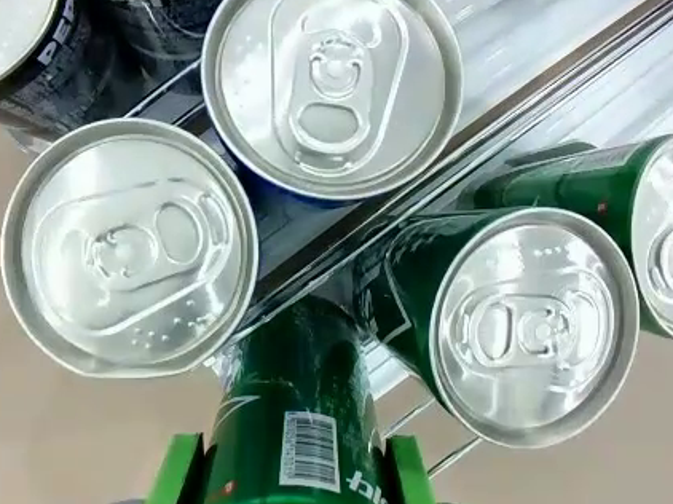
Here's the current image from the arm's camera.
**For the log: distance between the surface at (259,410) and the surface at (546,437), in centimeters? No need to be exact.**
About 7 centimeters

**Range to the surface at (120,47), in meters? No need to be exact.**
About 0.17 meters

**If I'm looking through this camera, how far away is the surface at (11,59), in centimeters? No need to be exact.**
About 11 centimeters

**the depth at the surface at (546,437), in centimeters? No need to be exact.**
About 12 centimeters

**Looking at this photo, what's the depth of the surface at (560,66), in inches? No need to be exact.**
About 10 inches

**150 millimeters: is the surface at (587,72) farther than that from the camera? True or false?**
True

